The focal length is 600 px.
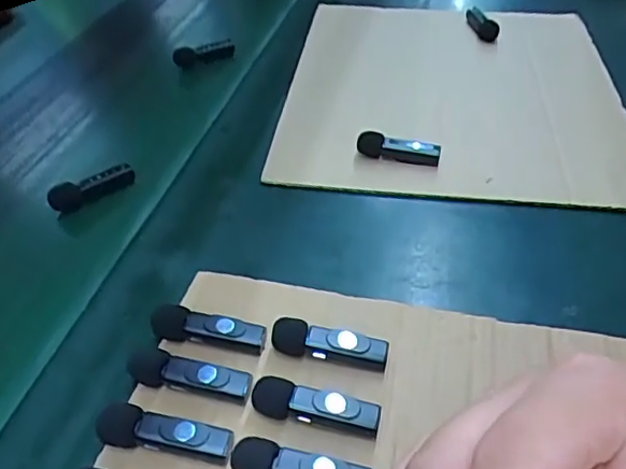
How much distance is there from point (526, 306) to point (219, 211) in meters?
0.215

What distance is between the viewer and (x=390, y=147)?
47.2cm

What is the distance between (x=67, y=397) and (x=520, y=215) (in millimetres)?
317

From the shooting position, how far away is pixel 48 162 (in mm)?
525

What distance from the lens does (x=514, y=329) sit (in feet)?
1.157

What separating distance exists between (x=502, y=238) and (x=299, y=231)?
0.140m

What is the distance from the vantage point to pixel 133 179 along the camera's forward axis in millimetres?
479

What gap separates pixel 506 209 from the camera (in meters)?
0.435

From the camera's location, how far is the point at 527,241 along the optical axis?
414mm

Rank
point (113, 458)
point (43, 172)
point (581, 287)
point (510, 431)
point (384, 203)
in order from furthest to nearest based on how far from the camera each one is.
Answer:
point (43, 172) > point (384, 203) > point (581, 287) > point (113, 458) > point (510, 431)

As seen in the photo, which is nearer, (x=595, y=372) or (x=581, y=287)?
(x=595, y=372)

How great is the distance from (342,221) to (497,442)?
282mm

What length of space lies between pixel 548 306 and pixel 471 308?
0.048 m

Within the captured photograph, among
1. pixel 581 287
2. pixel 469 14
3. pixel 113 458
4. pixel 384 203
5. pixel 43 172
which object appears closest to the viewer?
pixel 113 458

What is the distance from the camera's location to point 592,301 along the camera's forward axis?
371 millimetres

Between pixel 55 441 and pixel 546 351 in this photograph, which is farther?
pixel 546 351

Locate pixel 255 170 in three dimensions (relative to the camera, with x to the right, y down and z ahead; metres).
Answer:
(-0.045, -0.050, 0.472)

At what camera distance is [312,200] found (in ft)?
1.459

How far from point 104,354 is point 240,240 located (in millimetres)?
114

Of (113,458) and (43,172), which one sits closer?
(113,458)

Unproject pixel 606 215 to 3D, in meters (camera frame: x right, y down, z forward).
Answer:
(0.209, -0.013, 0.430)

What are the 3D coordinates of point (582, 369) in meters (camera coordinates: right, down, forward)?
(0.075, 0.038, 0.169)

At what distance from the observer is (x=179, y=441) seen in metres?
0.283
